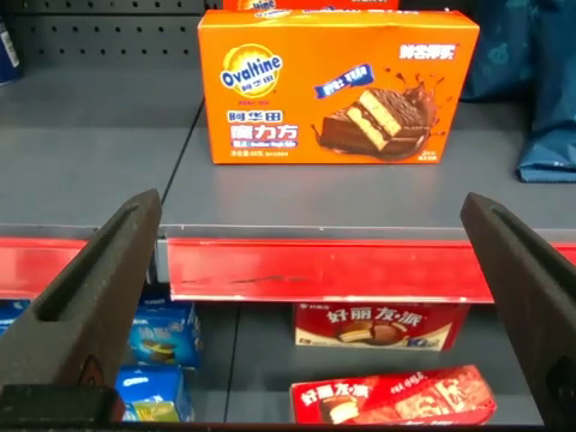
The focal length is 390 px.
pixel 238,333 or pixel 281,151 farther away - Pixel 238,333.
depth reading for pixel 430,191 - 11.3 inches.
pixel 455,409 depth estimate - 18.1 inches.
pixel 112,96 vs pixel 63,301 closest - Pixel 63,301.
pixel 414,369 camera distance - 23.9 inches.
pixel 430,191 / pixel 63,301 distance - 10.1 inches.
